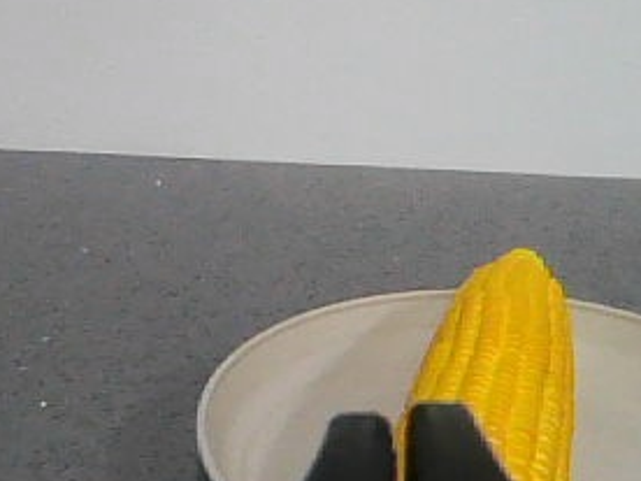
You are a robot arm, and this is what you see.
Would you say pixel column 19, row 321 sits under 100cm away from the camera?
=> yes
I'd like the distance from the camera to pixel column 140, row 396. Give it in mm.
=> 420mm, roughly.
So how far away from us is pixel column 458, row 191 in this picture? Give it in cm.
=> Estimated at 65.2cm.
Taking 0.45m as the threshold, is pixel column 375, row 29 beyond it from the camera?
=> yes
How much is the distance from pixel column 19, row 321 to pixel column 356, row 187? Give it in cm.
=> Looks like 24.0cm.
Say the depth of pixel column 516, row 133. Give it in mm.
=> About 683mm from the camera.
